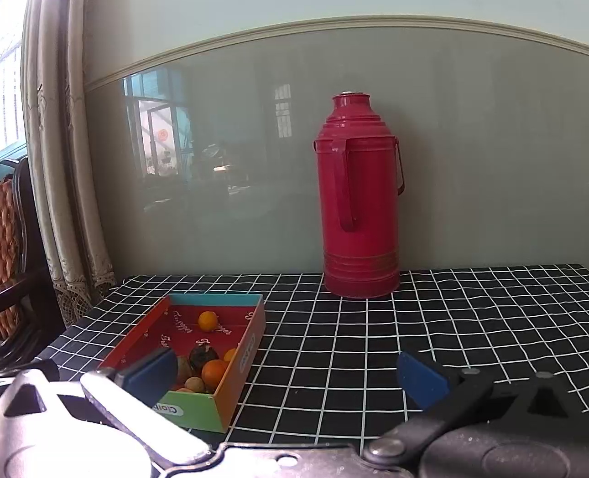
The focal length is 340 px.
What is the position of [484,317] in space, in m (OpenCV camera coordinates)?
(0.306, 0.120, 0.473)

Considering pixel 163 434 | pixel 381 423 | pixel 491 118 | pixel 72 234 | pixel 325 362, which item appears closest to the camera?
pixel 163 434

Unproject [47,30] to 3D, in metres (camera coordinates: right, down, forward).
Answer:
(-0.606, -0.545, 0.557)

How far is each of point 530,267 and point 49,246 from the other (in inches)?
45.17

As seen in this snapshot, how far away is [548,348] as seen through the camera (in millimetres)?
365

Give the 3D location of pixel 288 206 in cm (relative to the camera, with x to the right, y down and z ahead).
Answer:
(-1.3, -7.0, 72.7)

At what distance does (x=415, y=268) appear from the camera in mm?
704

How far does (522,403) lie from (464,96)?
70.2 cm

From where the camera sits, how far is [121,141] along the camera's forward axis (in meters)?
0.759

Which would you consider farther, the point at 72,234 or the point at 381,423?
the point at 72,234

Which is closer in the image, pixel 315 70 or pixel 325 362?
pixel 325 362

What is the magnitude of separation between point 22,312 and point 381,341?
0.931m

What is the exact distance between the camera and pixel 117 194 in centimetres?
79.7

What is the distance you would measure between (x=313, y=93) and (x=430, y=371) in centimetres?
66.0

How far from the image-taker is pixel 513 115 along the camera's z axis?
58.4cm

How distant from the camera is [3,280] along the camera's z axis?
716 millimetres

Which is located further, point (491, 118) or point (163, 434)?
point (491, 118)

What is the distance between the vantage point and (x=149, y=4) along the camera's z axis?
657 millimetres

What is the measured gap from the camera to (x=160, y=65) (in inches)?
27.39

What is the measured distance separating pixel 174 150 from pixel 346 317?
536 mm

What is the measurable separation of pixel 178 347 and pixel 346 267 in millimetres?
314

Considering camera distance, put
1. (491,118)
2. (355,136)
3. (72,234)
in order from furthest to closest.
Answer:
(72,234) > (491,118) > (355,136)

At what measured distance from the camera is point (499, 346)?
39.6 centimetres
